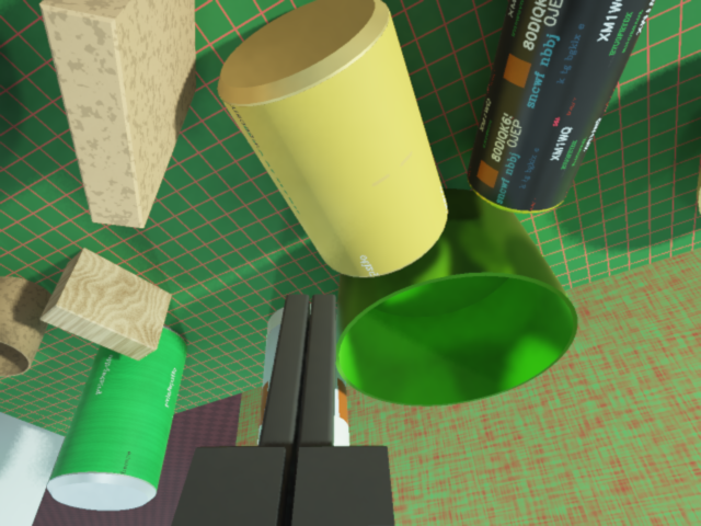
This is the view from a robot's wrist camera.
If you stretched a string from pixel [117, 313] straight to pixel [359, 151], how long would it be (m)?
0.212 metres

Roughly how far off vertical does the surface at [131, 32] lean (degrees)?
0 degrees

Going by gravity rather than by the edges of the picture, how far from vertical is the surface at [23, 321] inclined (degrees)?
3 degrees

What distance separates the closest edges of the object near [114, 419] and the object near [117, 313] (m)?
0.018 metres

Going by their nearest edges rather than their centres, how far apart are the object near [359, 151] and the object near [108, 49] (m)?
0.016 metres

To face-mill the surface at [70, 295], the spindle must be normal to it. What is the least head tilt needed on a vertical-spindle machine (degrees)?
90 degrees

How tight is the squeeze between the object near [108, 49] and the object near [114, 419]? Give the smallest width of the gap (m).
0.202 metres

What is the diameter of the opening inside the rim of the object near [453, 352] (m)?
0.140 metres

